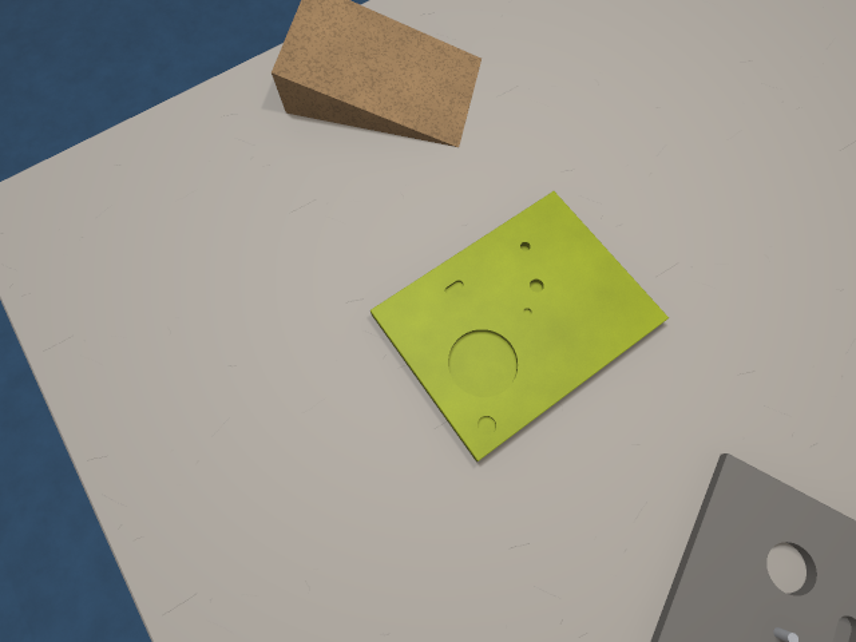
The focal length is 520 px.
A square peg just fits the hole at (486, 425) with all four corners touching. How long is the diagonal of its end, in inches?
0.5
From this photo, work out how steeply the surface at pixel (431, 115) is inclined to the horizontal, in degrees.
16
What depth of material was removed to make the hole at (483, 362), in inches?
0.2
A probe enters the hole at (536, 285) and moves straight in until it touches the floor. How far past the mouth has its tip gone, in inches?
0.2
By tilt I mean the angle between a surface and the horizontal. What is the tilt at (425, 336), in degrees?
0
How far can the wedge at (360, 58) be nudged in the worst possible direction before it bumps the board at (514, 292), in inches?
3.1
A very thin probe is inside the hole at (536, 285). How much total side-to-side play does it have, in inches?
0.4
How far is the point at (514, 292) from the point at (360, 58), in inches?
8.8
